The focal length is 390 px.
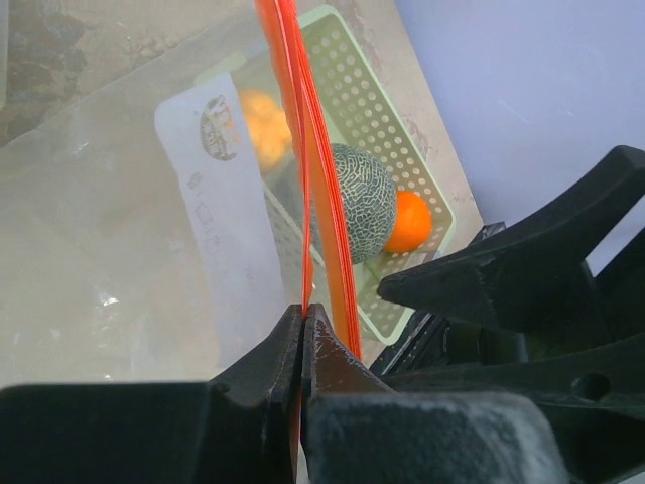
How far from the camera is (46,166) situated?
0.289 metres

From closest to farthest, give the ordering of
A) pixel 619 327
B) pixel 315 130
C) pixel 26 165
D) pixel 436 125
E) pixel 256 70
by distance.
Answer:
pixel 315 130 → pixel 619 327 → pixel 26 165 → pixel 256 70 → pixel 436 125

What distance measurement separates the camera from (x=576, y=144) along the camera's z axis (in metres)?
0.610

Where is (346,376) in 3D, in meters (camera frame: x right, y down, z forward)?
(0.004, 0.027, 0.080)

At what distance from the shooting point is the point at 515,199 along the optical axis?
713mm

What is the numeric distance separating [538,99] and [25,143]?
0.663 m

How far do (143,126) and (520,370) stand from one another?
0.341m

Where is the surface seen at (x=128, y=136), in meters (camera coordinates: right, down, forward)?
(-0.169, -0.092, 0.330)

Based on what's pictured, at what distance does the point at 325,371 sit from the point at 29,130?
31.7cm

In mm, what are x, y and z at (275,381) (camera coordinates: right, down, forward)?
(-10, 27, 76)

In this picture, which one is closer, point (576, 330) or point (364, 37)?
point (576, 330)

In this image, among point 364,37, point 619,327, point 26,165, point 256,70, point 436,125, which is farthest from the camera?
point 436,125

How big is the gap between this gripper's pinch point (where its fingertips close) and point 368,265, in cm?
34.5

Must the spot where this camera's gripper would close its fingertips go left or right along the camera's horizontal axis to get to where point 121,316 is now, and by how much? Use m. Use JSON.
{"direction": "left", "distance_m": 0.155}

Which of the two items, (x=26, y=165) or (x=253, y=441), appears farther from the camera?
(x=26, y=165)

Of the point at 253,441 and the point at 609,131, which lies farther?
the point at 609,131

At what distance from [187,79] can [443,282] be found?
319mm

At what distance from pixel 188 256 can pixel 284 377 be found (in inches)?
11.60

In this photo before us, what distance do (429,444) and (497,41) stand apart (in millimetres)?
716

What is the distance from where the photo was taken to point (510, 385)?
126 mm

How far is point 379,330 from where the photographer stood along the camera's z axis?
0.402 metres

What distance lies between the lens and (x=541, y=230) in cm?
16.3

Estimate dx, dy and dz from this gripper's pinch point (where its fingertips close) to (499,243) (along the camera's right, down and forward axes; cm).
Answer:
(8.5, -2.6, 2.6)

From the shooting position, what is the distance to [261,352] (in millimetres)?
95

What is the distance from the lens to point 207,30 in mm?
394

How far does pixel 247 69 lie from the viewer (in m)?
0.347

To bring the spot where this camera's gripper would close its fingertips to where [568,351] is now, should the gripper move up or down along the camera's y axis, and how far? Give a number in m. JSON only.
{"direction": "down", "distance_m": 0.021}
